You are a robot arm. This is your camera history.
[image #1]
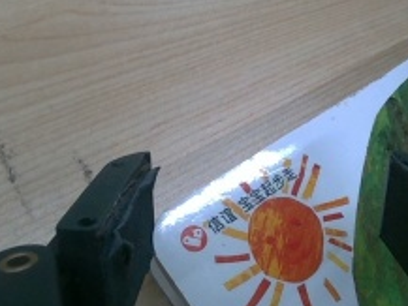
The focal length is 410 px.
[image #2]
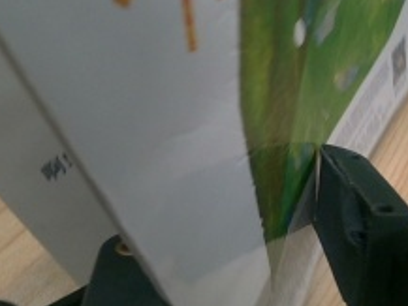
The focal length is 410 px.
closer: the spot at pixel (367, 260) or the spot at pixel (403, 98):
The spot at pixel (367, 260).
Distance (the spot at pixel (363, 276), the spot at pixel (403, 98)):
5 in.
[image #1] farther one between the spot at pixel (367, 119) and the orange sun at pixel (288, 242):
The spot at pixel (367, 119).
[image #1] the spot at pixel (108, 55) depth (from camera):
6 in.
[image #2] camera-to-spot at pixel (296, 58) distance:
3 in.
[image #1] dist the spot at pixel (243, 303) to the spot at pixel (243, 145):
3 in.
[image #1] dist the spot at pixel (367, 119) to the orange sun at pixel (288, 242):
2 in.
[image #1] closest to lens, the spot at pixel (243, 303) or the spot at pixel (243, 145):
The spot at pixel (243, 303).
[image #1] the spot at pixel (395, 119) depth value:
6 in.
